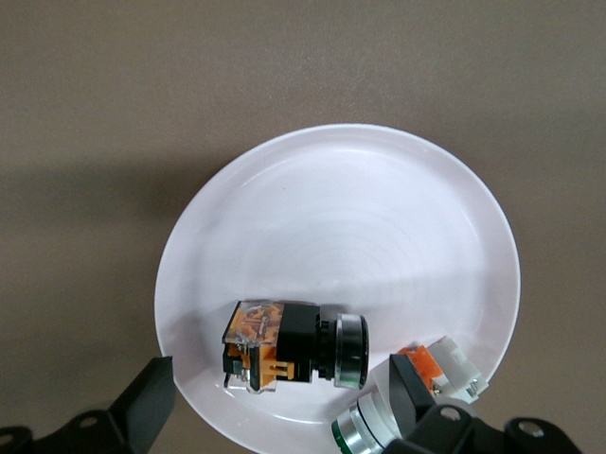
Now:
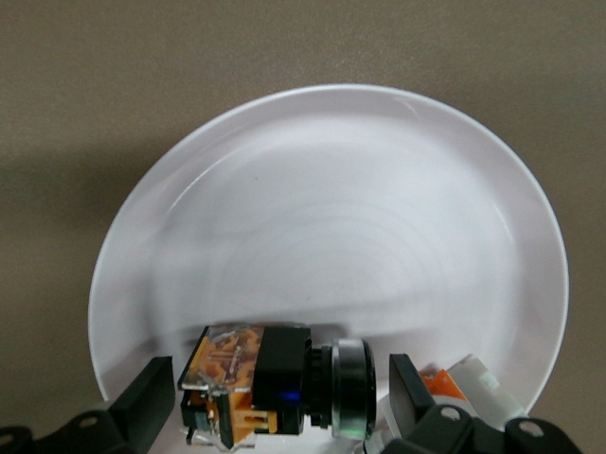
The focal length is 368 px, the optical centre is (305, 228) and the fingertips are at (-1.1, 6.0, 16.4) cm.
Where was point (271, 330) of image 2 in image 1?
[289, 306]
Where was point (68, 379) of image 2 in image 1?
[134, 335]
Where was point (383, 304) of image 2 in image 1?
[377, 290]
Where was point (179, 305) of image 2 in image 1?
[220, 283]
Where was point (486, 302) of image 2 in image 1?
[458, 292]
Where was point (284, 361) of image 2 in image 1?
[300, 327]
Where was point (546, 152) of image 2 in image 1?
[509, 177]
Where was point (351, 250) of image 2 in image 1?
[354, 246]
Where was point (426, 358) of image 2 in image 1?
[410, 337]
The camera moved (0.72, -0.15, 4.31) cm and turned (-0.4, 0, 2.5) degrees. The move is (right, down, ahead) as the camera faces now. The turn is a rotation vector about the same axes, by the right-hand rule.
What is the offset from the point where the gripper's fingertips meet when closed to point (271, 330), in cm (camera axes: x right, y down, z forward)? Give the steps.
Same point in image 1: (289, 306)
Lens distortion: small
Corrected for the turn = (289, 306) rotated by (0.4, 0, -2.5) degrees = (292, 304)
Disparity in y = 304 − 330 = -26 px
Pixels from centre = 304 − 228 = 76 px
Depth = (focal length × move down − pixels from centre × move ahead) ÷ disparity = (368 × (-0.15) − 76 × 4.31) ÷ (-26) = (-55.2 − 327.56) ÷ (-26) = -382.76 ÷ (-26) = 14.7 cm
Right of the camera = (x − centre x) × depth ÷ focal length = (271 − 305) × 14.7 ÷ 368 = -1.4 cm
Down from the camera = (y − centre y) × depth ÷ focal length = (330 − 228) × 14.7 ÷ 368 = 4.1 cm
Offset = (right, down, depth) − fingertips = (-1.4, 4.1, 14.7) − (-1.1, 6.0, 16.4) = (-0.3, -1.9, -1.7) cm
Between the fingers? no
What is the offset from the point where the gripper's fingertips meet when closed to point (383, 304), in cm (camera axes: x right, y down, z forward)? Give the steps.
Same point in image 1: (377, 290)
Lens distortion: small
Corrected for the turn = (377, 290) rotated by (0.4, 0, -2.5) degrees = (379, 284)
Disparity in y = 284 − 304 = -20 px
Pixels from centre = 284 − 228 = 56 px
Depth = (focal length × move down − pixels from centre × move ahead) ÷ disparity = (368 × (-0.15) − 56 × 4.31) ÷ (-20) = (-55.2 − 241.36) ÷ (-20) = -296.56 ÷ (-20) = 14.8 cm
Right of the camera = (x − centre x) × depth ÷ focal length = (383 − 305) × 14.8 ÷ 368 = 3.1 cm
Down from the camera = (y − centre y) × depth ÷ focal length = (304 − 228) × 14.8 ÷ 368 = 3.1 cm
Offset = (right, down, depth) − fingertips = (3.1, 3.1, 14.8) − (-1.1, 6.0, 16.4) = (4.2, -2.9, -1.6) cm
Between the fingers? no
